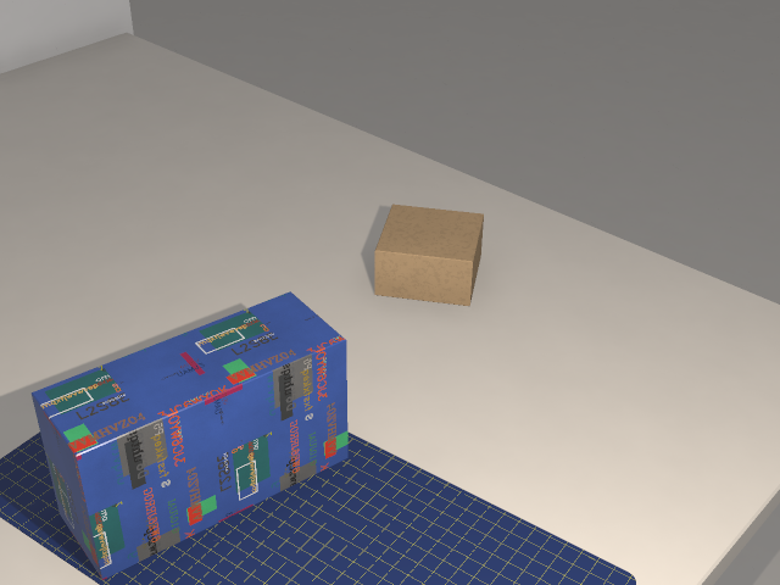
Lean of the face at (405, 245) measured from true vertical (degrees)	90
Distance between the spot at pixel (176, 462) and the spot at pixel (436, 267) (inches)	14
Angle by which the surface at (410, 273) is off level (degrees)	90
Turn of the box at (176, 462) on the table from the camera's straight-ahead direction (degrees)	53
